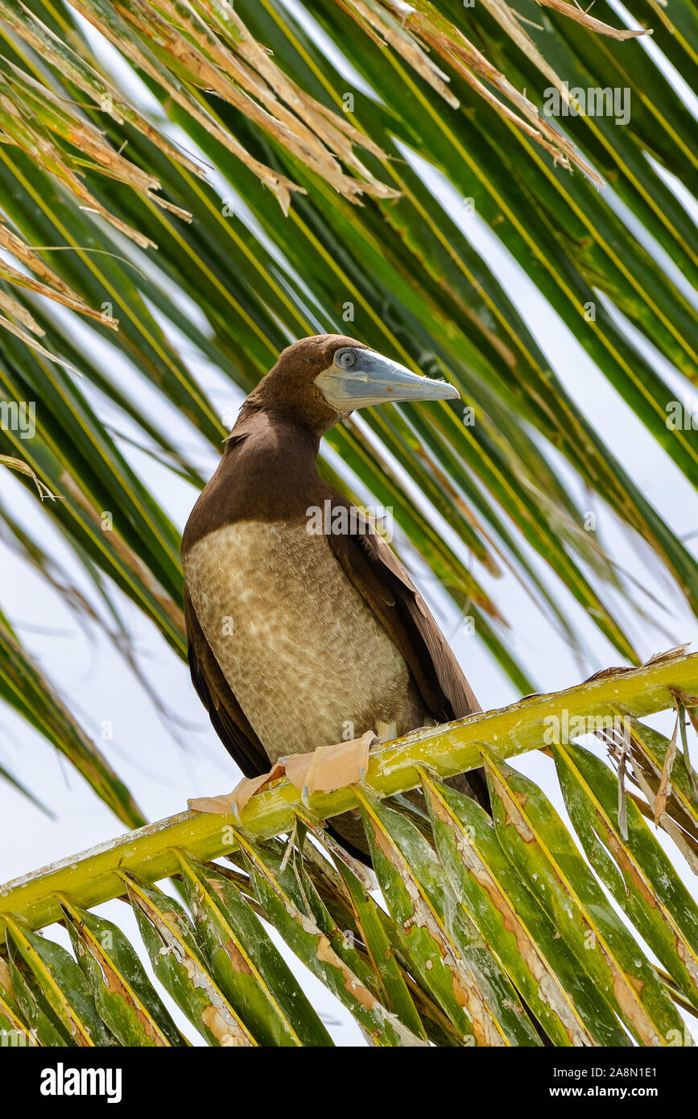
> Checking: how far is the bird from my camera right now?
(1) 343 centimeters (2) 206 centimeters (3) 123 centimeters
3
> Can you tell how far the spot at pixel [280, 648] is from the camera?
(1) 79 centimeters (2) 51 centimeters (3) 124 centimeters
3
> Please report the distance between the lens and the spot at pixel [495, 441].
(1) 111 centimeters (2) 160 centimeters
1
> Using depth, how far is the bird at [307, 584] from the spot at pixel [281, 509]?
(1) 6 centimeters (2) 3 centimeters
1
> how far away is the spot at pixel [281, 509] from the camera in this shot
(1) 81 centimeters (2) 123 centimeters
2
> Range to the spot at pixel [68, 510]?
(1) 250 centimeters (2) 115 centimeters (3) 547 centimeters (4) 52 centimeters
2
